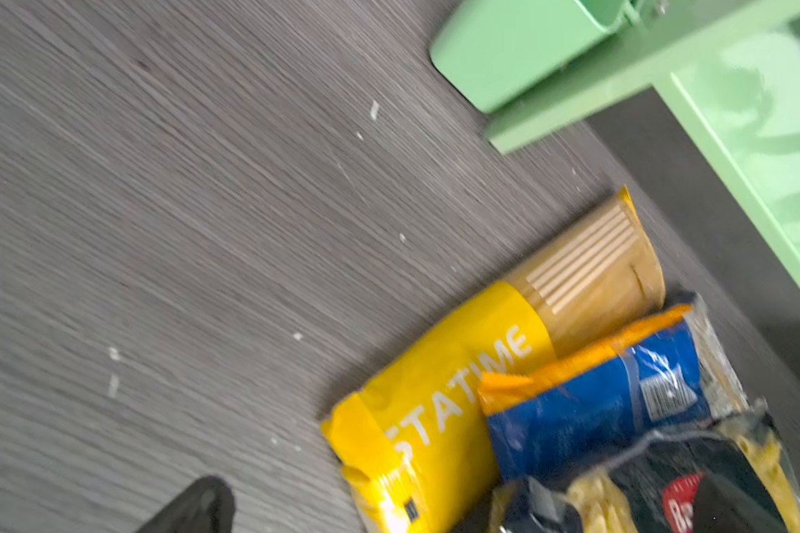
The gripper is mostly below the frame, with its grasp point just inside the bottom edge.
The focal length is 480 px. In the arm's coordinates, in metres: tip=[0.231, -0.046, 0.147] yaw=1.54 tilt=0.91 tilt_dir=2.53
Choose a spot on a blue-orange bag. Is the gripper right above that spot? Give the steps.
Blue-orange bag: at (581, 416)
Where the gripper would land: (259, 434)
Offset right in the image ≈ 0.152 m
Offset up in the image ≈ 0.003 m
Image right, in the arm's axes = (cos(yaw), sin(yaw)) = (cos(1.54), sin(1.54)) = (0.031, 1.000)
Image up, in the arm's axes = (-sin(yaw), cos(yaw)) = (-1.000, 0.031)
Move = offset right * image right + offset up * image up = 0.152 * (0.031, 1.000) + 0.003 * (-1.000, 0.031) = (0.002, 0.152) m
Goal = tip + move = (0.231, -0.046) + (0.002, 0.152) = (0.233, 0.106) m
Distance to move = sqrt(0.002^2 + 0.152^2) = 0.152 m
Lined up (within 0.02 m)? 0.152 >= 0.02, so no
